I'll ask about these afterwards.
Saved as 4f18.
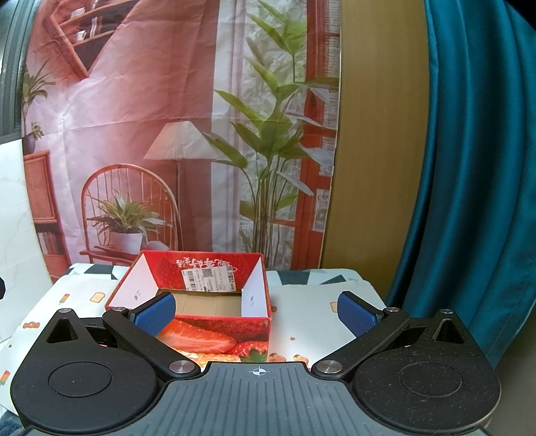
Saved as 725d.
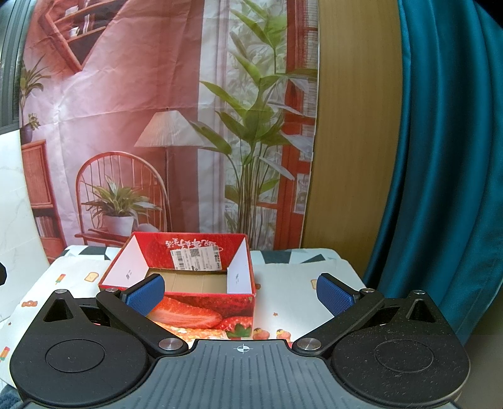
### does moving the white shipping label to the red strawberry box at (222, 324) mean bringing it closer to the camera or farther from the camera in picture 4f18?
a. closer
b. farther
a. closer

